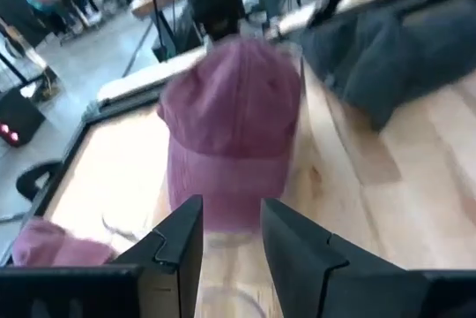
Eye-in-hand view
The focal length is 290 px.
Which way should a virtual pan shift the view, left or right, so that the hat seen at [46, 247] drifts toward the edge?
right

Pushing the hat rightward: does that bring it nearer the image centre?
yes

